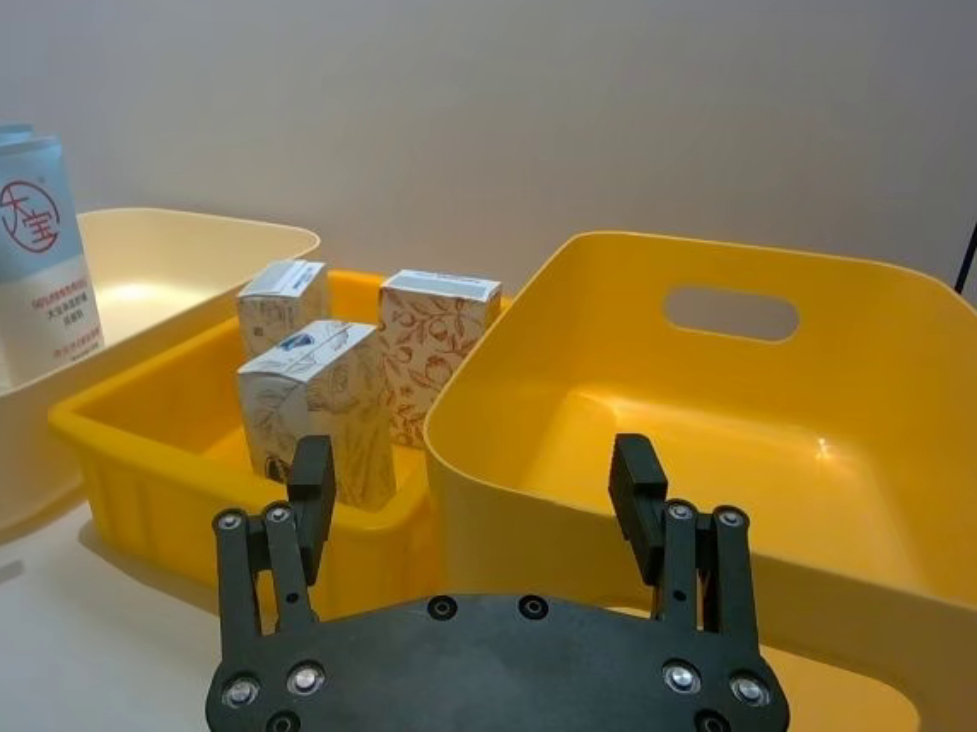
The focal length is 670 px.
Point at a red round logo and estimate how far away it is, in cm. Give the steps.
Position in the image: (29, 212)
Endpoints: (29, 181), (29, 249)
Apparent size = 249 - 181 = 68 px
Actual size ≈ 3.7 cm
Distance = focal length × actual size / apparent size = 670 × 3.7 / 68 = 36.5 cm
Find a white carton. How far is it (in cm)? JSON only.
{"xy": [318, 383], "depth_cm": 27.0}
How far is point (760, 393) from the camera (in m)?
0.425
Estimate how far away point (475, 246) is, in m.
0.529
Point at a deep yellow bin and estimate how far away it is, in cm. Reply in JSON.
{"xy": [834, 429], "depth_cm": 40.9}
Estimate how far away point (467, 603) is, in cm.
12.0
